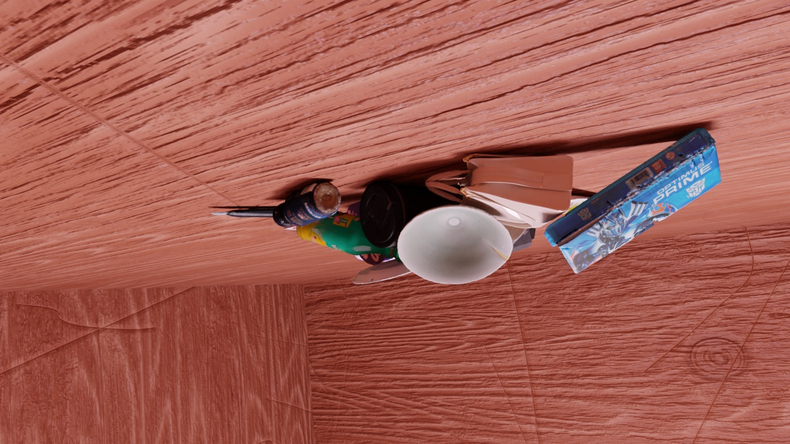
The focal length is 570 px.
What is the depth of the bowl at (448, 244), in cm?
87.9
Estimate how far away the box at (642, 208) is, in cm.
78.8
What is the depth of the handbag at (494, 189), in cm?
84.8
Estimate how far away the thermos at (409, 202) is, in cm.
94.9
